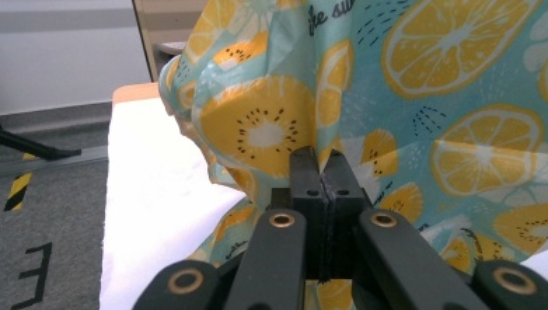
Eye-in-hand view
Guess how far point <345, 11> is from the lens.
About 8.1 cm.
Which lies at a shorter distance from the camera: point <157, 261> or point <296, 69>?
Point <296, 69>.
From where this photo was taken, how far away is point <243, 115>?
About 10.1 cm.
